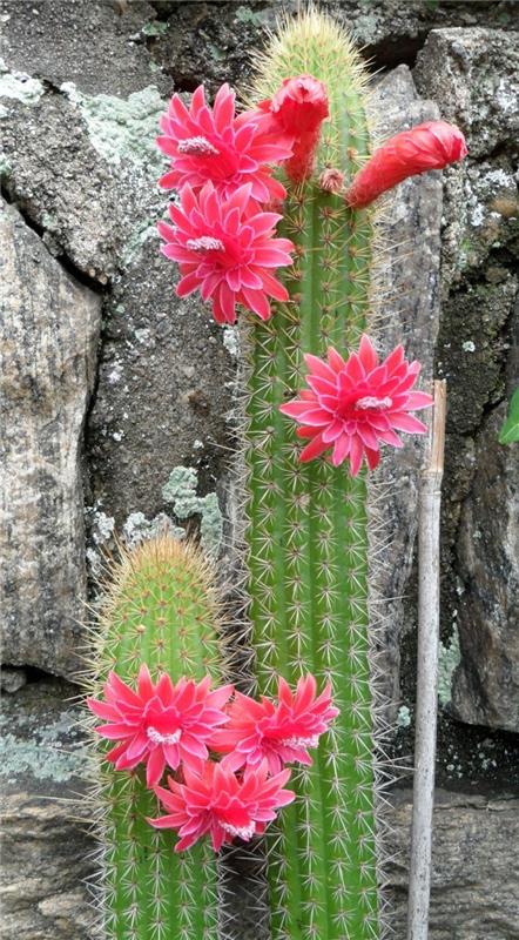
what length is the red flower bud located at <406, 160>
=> 6.2 centimetres
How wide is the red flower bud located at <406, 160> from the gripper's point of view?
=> 2.0 centimetres
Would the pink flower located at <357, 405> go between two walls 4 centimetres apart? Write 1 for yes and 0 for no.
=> 0
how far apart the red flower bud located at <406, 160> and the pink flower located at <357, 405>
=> 11.8 centimetres
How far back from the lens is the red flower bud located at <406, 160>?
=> 75.8 centimetres
